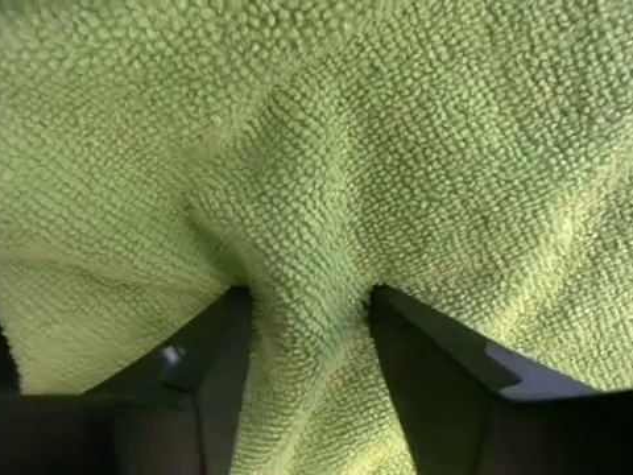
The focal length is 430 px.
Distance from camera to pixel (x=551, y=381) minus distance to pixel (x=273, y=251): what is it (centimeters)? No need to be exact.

Around -3 centimeters, I think.

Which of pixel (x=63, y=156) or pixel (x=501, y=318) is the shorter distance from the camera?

Pixel (x=63, y=156) is nearer.

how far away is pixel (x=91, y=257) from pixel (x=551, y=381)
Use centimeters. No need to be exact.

It's about 10 centimeters.

